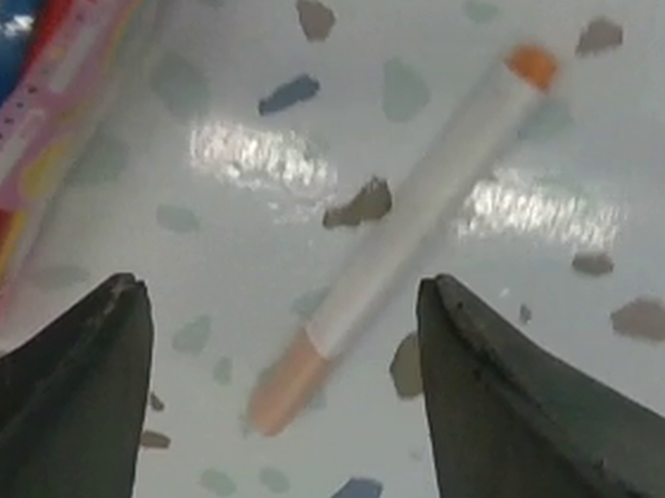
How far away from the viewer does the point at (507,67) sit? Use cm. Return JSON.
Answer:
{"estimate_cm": 22.0}
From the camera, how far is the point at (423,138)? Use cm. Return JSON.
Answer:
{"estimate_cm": 23.0}
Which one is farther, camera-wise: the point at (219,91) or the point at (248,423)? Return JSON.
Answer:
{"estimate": "point at (248,423)"}
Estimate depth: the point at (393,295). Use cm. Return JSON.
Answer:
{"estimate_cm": 24.7}
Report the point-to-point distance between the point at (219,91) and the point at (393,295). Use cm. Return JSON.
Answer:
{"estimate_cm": 7.0}
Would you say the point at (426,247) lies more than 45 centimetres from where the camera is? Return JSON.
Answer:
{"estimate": false}
